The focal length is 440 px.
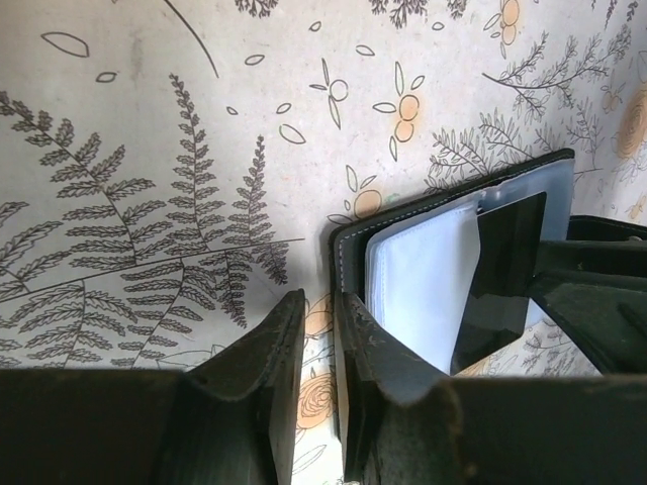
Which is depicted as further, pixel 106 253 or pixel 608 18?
pixel 608 18

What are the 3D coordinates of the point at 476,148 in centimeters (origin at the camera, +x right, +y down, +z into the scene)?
(6.4, -4.0, 18.2)

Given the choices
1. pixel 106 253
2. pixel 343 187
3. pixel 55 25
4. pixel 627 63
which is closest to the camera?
pixel 55 25

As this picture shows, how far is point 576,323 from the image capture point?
0.185 meters

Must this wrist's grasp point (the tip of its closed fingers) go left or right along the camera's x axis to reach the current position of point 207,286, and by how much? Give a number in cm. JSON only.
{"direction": "left", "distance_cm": 3.4}

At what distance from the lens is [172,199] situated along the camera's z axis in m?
0.116

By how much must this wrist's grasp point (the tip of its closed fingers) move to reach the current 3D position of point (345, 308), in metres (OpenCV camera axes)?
(0.007, -0.002, -0.027)

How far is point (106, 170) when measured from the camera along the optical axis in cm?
10.4

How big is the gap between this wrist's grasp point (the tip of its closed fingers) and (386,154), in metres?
0.057

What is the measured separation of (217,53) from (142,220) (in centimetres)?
4.7

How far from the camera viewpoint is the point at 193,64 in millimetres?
108

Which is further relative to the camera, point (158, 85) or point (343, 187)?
point (343, 187)

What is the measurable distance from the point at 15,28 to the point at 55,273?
0.054m

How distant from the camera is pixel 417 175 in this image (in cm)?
16.7

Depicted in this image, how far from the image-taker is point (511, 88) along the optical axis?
7.19 inches

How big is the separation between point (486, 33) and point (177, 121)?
12.2 cm

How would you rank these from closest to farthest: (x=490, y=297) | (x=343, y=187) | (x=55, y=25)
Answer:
1. (x=55, y=25)
2. (x=343, y=187)
3. (x=490, y=297)

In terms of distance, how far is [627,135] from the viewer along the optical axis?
26.2cm

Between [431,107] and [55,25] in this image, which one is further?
[431,107]

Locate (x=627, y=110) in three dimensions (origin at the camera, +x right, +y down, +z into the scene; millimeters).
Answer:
(178, -77, 252)

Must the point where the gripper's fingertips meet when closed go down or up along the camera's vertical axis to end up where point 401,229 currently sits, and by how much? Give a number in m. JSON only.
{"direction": "up", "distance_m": 0.025}

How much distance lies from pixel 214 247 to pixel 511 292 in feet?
0.506

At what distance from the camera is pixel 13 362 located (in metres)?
0.106

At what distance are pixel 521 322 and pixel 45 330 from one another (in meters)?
0.216

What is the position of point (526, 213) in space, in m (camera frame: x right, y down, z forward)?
(0.095, -0.013, 0.202)

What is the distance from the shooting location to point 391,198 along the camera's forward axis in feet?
0.534
